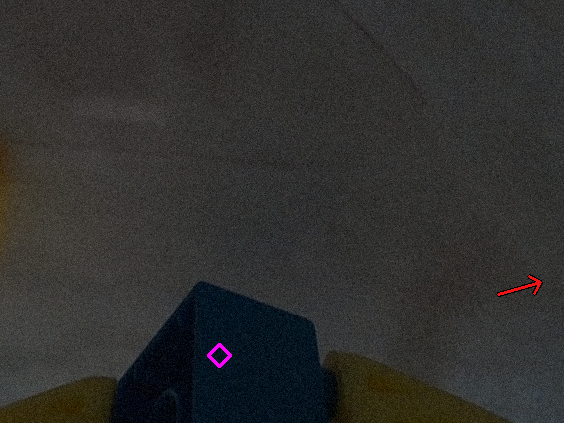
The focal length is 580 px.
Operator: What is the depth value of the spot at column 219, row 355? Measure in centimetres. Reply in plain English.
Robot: Approximately 7.3 cm.
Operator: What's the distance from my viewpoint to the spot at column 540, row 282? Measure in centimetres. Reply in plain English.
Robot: I'd say 10.6 cm.
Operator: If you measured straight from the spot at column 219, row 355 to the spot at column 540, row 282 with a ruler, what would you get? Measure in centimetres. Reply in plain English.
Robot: That's roughly 6.2 cm.
